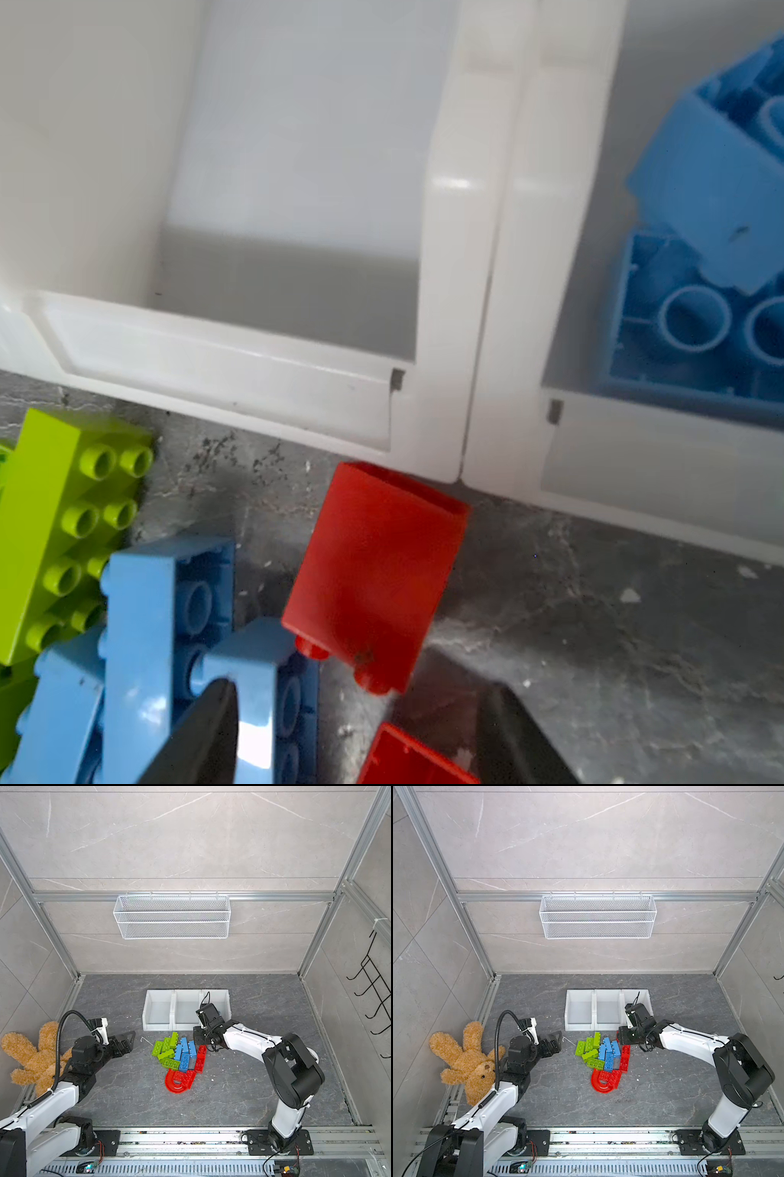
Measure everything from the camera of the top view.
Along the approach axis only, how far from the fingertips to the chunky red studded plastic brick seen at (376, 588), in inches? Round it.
1
